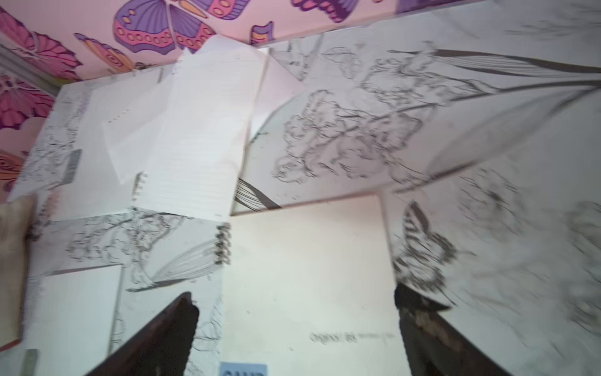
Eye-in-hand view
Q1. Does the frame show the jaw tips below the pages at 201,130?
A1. yes

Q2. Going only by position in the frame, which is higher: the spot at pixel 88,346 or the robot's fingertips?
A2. the robot's fingertips

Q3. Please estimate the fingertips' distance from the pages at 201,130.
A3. 31.0cm

